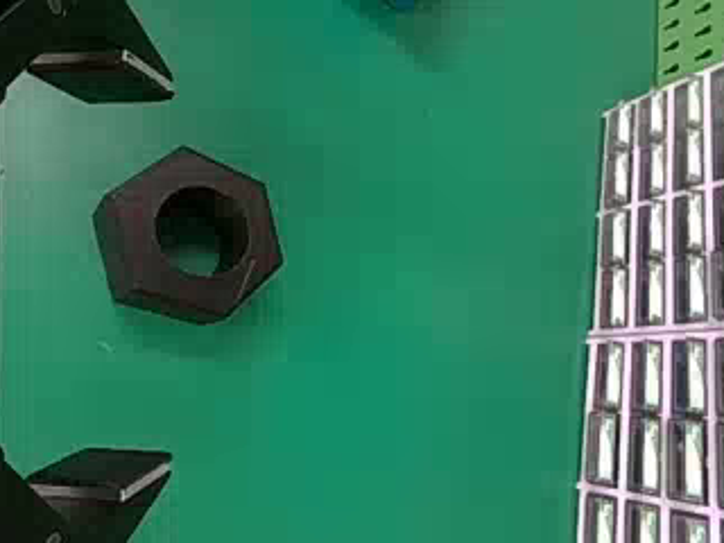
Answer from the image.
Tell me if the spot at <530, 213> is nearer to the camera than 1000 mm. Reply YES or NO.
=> YES
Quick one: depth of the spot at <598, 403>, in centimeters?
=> 51.4 cm
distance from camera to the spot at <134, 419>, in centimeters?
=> 29.3 cm
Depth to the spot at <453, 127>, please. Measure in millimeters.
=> 486 mm
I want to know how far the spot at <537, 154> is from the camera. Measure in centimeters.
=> 55.8 cm
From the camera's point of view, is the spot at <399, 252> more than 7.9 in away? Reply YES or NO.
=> YES
